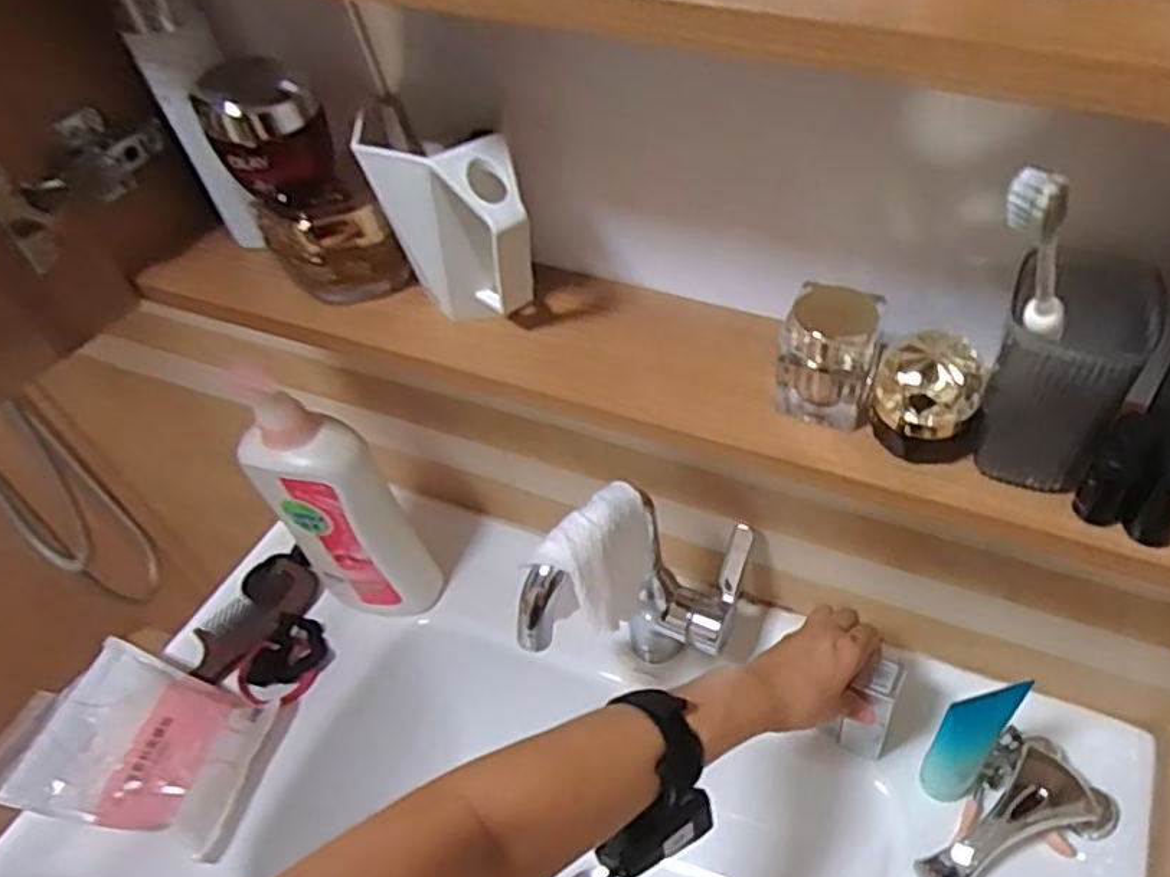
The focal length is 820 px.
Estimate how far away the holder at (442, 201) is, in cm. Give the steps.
Endpoints: (368, 108), (478, 320)
Actual size ≈ 12.8 cm
Apparent size = √((478 - 368)² + (320 - 108)²) = 239 px
Distance from the camera = focal length × actual size / apparent size = 820 × 12.8 / 239 = 43.9 cm
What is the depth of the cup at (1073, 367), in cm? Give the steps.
Endpoints: (1106, 252), (1044, 493)
Actual size ≈ 11.1 cm
Apparent size = √((1106 - 1044)² + (493 - 252)²) = 249 px
Distance from the camera = focal length × actual size / apparent size = 820 × 11.1 / 249 = 36.6 cm
